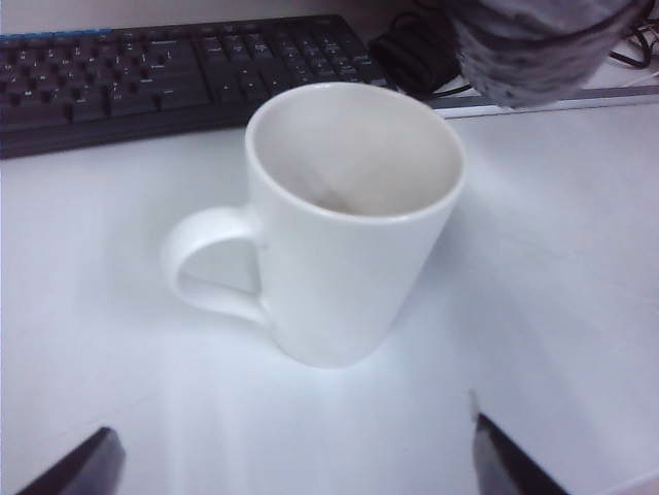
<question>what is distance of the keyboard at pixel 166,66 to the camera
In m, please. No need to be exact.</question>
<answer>0.37</answer>
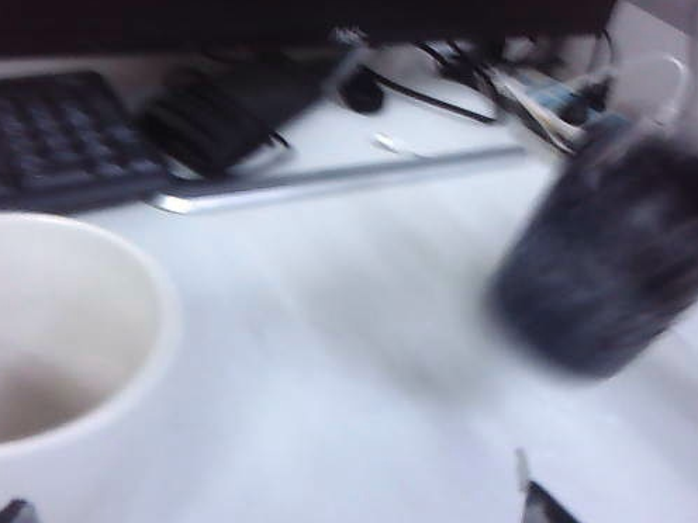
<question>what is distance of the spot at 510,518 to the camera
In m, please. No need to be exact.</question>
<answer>0.29</answer>
